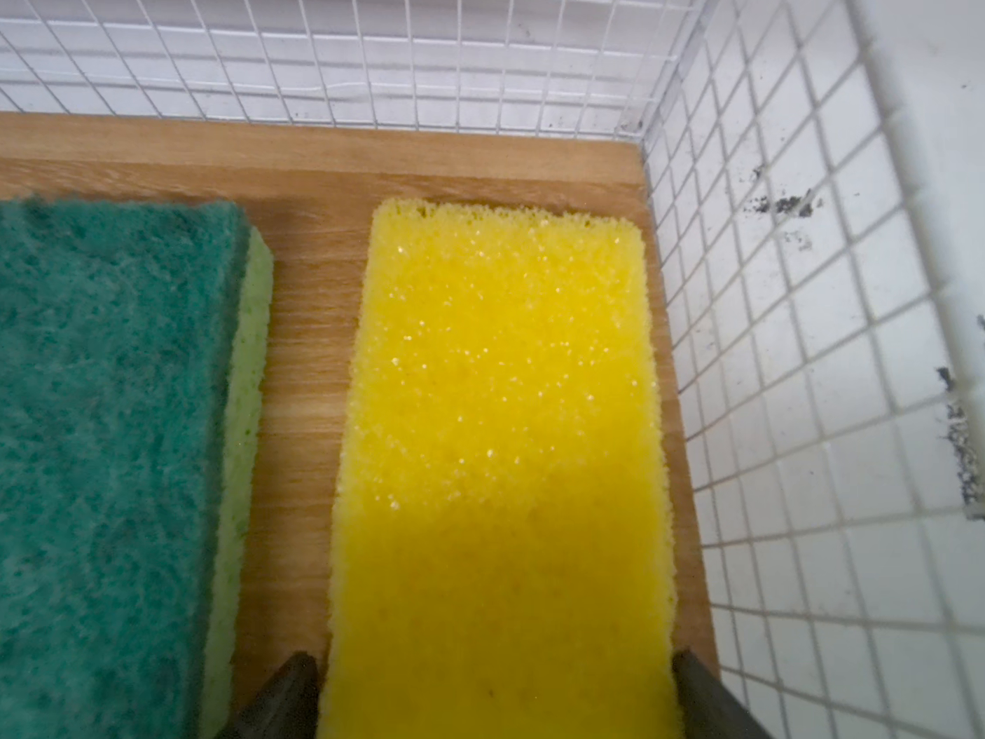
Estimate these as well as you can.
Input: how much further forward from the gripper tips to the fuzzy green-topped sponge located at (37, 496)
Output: 1.1 centimeters.
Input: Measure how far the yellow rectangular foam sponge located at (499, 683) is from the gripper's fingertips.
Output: 1.0 centimeters.
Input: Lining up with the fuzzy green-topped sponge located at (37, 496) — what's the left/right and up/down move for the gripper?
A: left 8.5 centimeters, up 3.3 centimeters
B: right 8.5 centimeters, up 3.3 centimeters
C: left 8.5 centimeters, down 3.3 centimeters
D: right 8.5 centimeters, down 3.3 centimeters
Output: A
